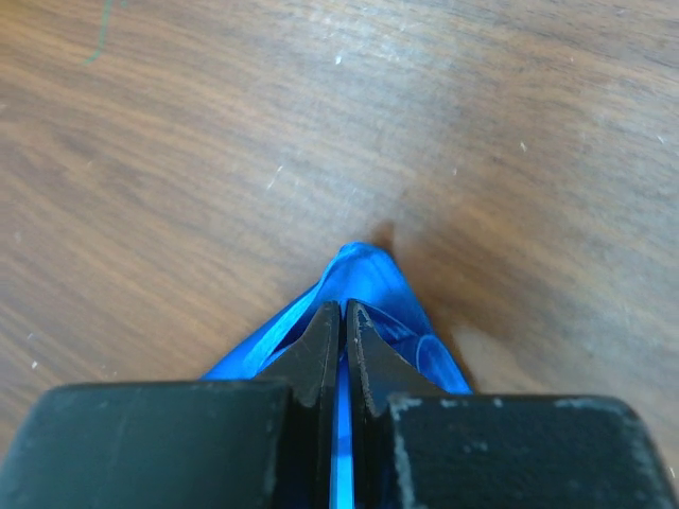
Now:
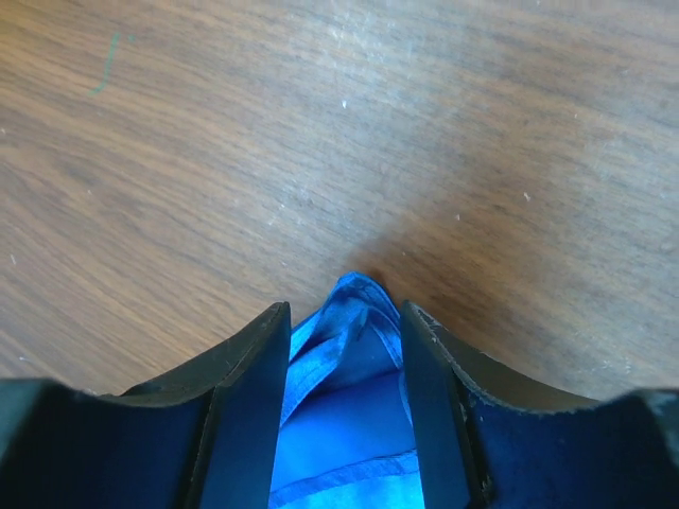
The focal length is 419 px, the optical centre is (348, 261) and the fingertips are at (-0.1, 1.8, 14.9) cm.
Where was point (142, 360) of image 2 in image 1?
[148, 331]
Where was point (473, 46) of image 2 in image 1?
out of view
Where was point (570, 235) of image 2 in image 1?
[567, 184]
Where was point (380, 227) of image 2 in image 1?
[377, 185]
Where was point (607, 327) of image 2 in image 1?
[606, 277]
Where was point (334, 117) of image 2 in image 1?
[329, 74]
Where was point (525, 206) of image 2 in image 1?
[522, 156]
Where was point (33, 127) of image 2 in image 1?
[31, 101]
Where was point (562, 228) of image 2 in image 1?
[560, 177]
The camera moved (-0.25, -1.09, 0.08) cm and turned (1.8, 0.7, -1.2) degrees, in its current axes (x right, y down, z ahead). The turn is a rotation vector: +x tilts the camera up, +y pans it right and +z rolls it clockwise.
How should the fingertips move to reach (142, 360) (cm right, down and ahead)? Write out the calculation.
Match in image 1: (148, 331)
Lens distortion: small
With the camera's turn undone = (148, 331) rotated by (-1.8, -0.7, 1.2) degrees = (139, 341)
Disparity in y = 341 - 360 = -19 px
Pixels from centre = 341 - 261 = 80 px
Depth = (focal length · move down - pixels from centre · move ahead) / disparity = (419 · (-1.09) - 80 · 0.08) / (-19) = (-456.71 - 6.4) / (-19) = -463.11 / (-19) = 24.4 cm
Right of the camera = (x - centre x) · depth / focal length = (142 - 348) · 24.4 / 419 = -12.0 cm
Down from the camera = (y - centre y) · depth / focal length = (360 - 261) · 24.4 / 419 = 5.8 cm
Offset = (right, down, depth) - fingertips = (-12.0, 5.8, 24.4) - (-0.1, 1.8, 14.9) = (-11.9, 4.0, 9.5) cm
Between the fingers? no
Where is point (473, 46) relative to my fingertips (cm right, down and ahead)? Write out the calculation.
Match in image 1: out of view, so can't triangulate
Depth by eye ≈ 13.1 cm
Right of the camera = (x - centre x) · depth / focal length = (473 - 348) · 13.1 / 419 = 3.9 cm
Down from the camera = (y - centre y) · depth / focal length = (46 - 261) · 13.1 / 419 = -6.7 cm
Offset = (right, down, depth) - fingertips = (3.9, -6.7, 13.1) - (-0.1, 1.8, 14.9) = (4.0, -8.5, -1.8) cm
Between the fingers? no
